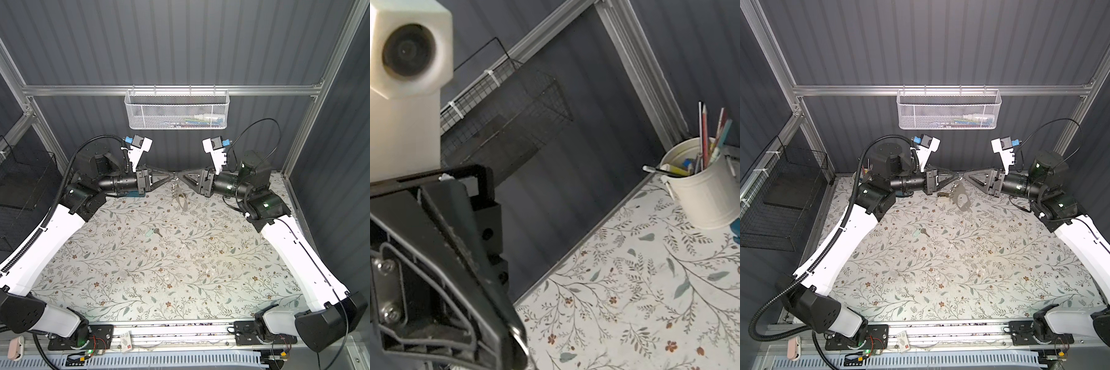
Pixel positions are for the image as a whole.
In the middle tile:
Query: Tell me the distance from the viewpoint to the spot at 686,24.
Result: That's 71.0 centimetres.
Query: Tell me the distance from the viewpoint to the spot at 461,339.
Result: That's 13.1 centimetres.
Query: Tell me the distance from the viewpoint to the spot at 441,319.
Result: That's 16.1 centimetres.
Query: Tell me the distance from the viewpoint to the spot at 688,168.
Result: That's 70.0 centimetres.
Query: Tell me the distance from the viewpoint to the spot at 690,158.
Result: That's 71.0 centimetres.
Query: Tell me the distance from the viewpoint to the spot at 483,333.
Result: That's 11.9 centimetres.
